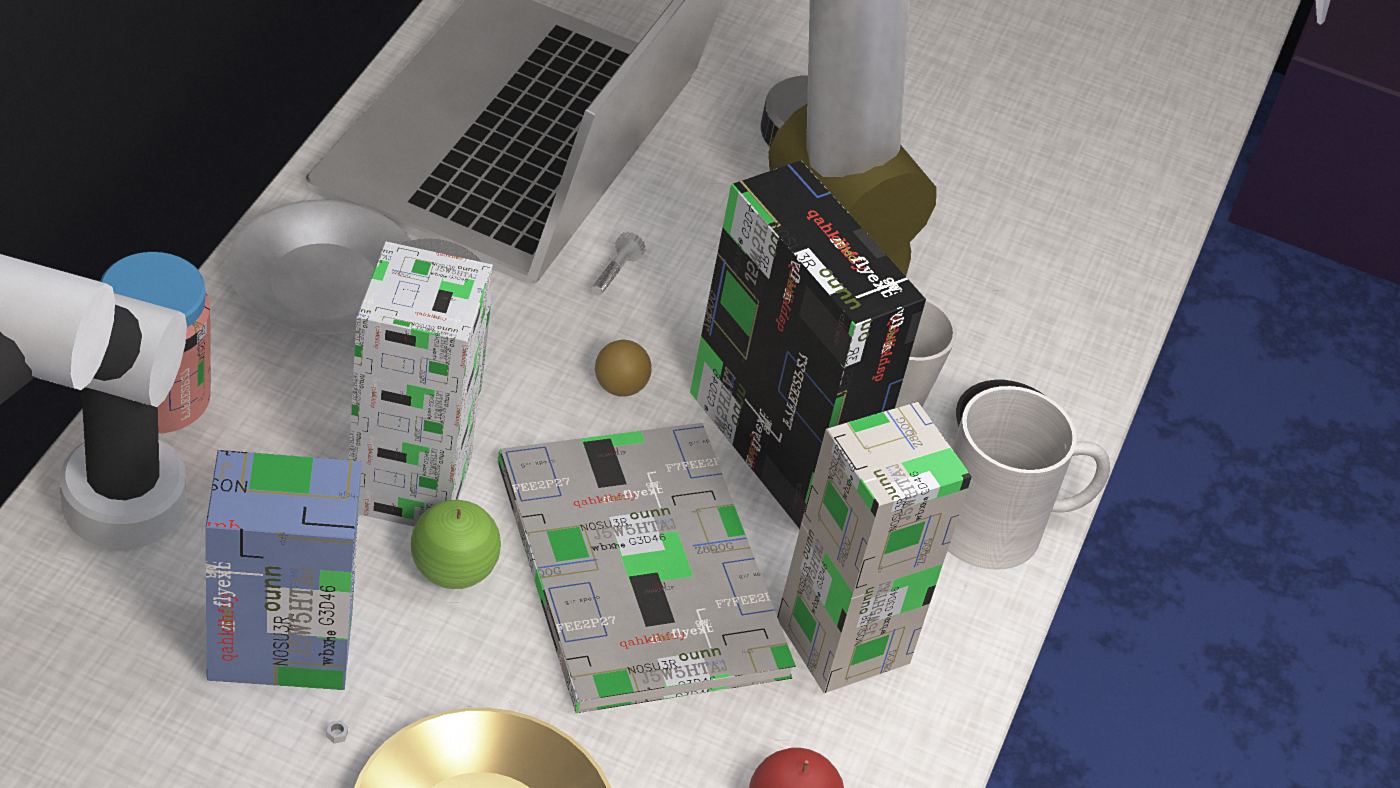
Looking at the box at 871,545 and the ball at 623,368, what sits nearer the lens is the box.
The camera sees the plate at 310,263 at a depth of 6.4 feet.
The z-distance from the camera to the bolt at 626,252 is 6.5 feet.
Point 977,525 lies at roughly 5.9 feet from the camera.
Along the camera's viewing axis, point 1354,368 is 11.2 feet out.
The camera is separated from point 689,247 by 6.6 feet.
